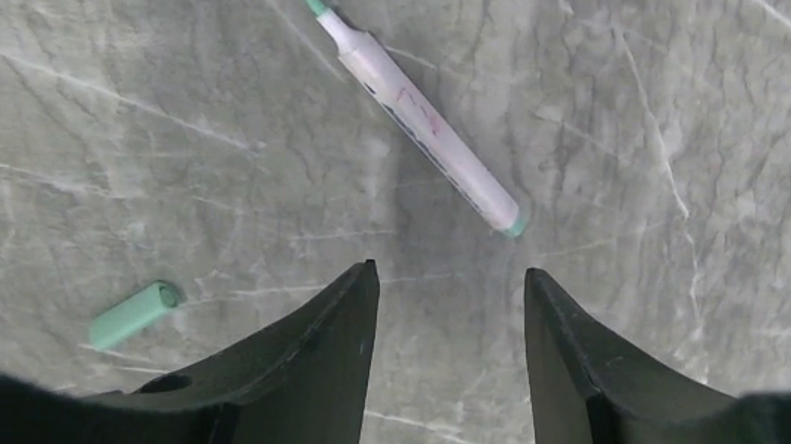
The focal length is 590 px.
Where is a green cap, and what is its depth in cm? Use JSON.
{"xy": [134, 313], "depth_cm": 20.8}
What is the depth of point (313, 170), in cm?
20.6
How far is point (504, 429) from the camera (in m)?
0.291
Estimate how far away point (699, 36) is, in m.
0.216
